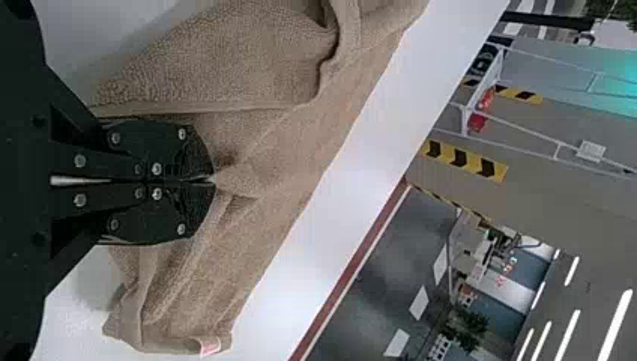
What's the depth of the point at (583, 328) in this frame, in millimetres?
6158 millimetres or so.
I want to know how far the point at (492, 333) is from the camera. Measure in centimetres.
Close to 1231.4 centimetres.
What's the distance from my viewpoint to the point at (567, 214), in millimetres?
Roughly 2026 millimetres from the viewpoint.
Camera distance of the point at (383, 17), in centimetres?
About 33.3 centimetres from the camera.
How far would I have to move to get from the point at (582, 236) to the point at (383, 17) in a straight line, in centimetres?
I get 250.9 centimetres.
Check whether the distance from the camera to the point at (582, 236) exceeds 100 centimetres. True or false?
true
